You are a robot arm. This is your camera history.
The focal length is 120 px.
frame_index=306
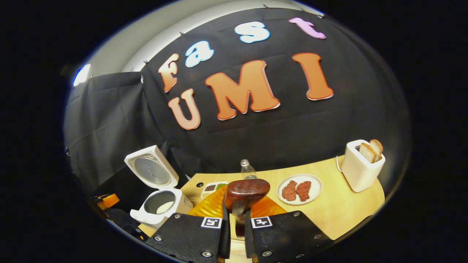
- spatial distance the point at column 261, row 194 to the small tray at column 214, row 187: 661 millimeters.
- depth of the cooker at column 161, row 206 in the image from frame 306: 410 millimeters.
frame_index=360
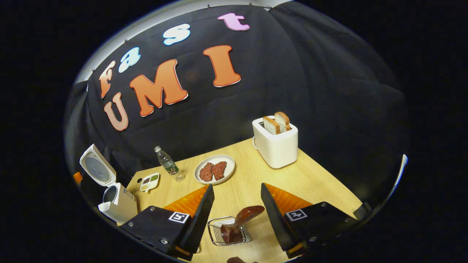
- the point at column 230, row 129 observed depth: 725 millimeters.
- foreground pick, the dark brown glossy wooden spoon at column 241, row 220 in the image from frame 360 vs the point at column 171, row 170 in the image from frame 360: The dark brown glossy wooden spoon at column 241, row 220 in the image from frame 360.
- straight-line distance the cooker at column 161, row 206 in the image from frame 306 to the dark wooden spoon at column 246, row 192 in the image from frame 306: 645 millimeters.
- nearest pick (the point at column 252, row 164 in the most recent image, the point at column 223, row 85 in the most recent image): The point at column 252, row 164 in the most recent image.
